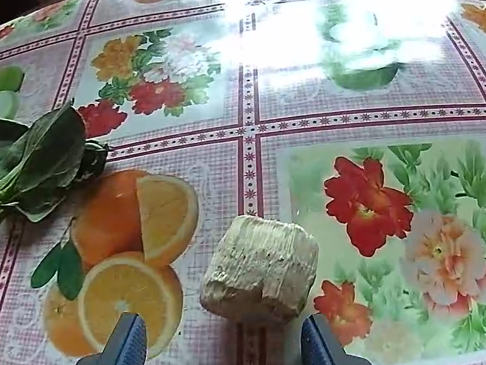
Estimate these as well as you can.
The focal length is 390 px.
<question>Of the two, the orange located at (166,202) and the pale beige chunk located at (261,273), which is closest to the camera?</question>
<answer>The pale beige chunk</answer>
<question>Does the pale beige chunk located at (261,273) measure wider than 0.05m across? (yes/no)</question>
<answer>No</answer>
<question>Not the length, the width: how wide is the orange located at (166,202), in metres? Round it.</question>
<answer>Roughly 0.03m</answer>
